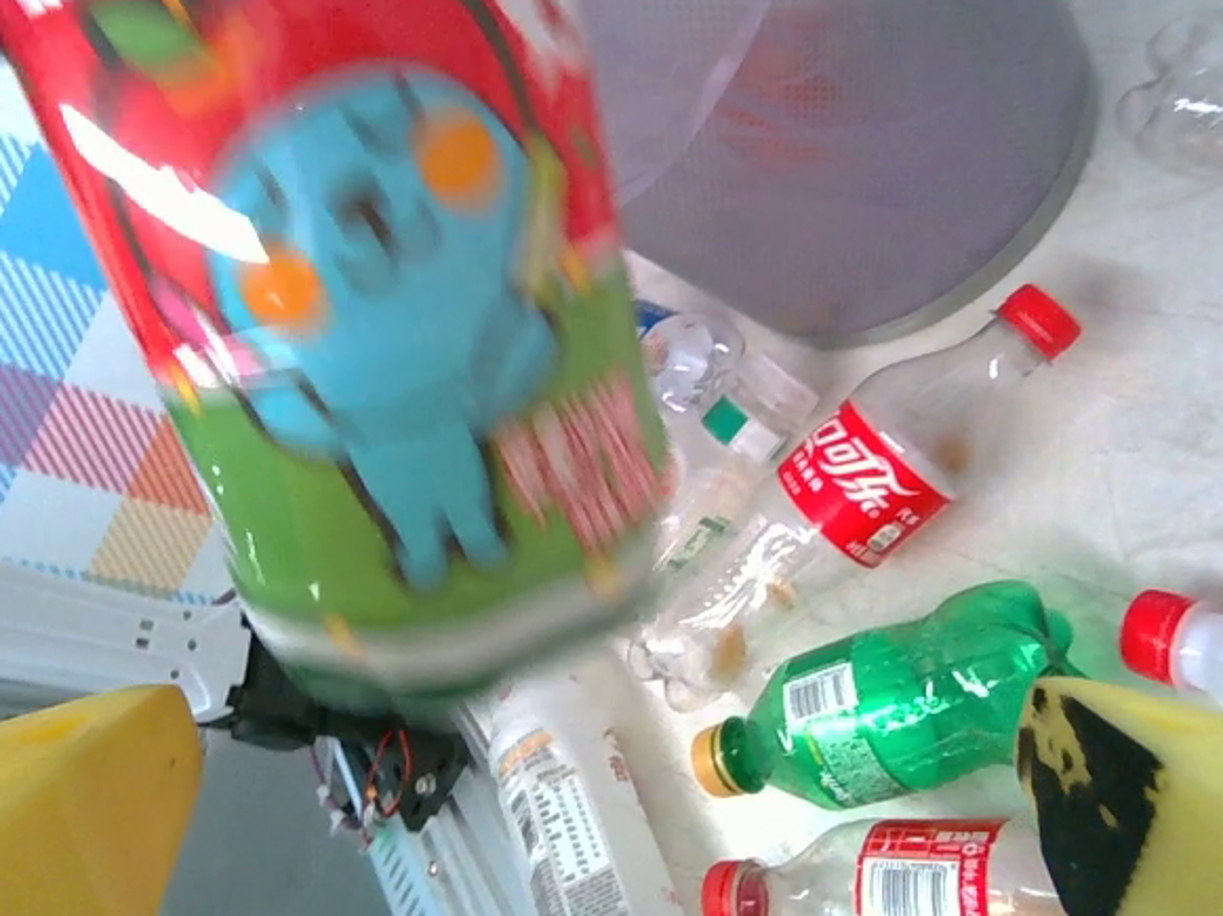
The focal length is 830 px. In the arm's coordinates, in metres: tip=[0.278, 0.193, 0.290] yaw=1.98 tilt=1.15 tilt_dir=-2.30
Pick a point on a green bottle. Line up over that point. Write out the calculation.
Green bottle: at (893, 710)
Where the gripper would land: (1183, 826)
Error right in the picture: about -0.067 m
Error up in the picture: about 0.038 m
Picture right, in the arm's axes = (cos(yaw), sin(yaw)) = (cos(1.98), sin(1.98)) = (-0.398, 0.917)
Picture up, in the arm's axes = (-sin(yaw), cos(yaw)) = (-0.917, -0.398)
Move = error right * picture right + error up * picture up = -0.067 * (-0.398, 0.917) + 0.038 * (-0.917, -0.398) = (-0.008, -0.077) m
New position = tip + move = (0.278, 0.193) + (-0.008, -0.077) = (0.270, 0.116) m
Distance to move = sqrt((-0.008)^2 + (-0.077)^2) = 0.077 m
Already lined up (within 0.02 m)? 0.077 >= 0.02, so no
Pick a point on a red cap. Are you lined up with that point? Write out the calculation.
Red cap: at (1030, 310)
Where the gripper would land: (1183, 826)
Error right in the picture: about 0.013 m (as if seen from straight overhead; perspective puts the point's pixel left of the landing spot)
Error up in the picture: about 0.180 m
Picture right, in the arm's axes = (cos(yaw), sin(yaw)) = (cos(1.98), sin(1.98)) = (-0.398, 0.917)
Picture up, in the arm's axes = (-sin(yaw), cos(yaw)) = (-0.917, -0.398)
Move = error right * picture right + error up * picture up = 0.013 * (-0.398, 0.917) + 0.180 * (-0.917, -0.398) = (-0.170, -0.060) m
New position = tip + move = (0.278, 0.193) + (-0.170, -0.060) = (0.108, 0.133) m
Distance to move = sqrt((-0.170)^2 + (-0.060)^2) = 0.180 m
Lined up (within 0.02 m)? 0.180 >= 0.02, so no
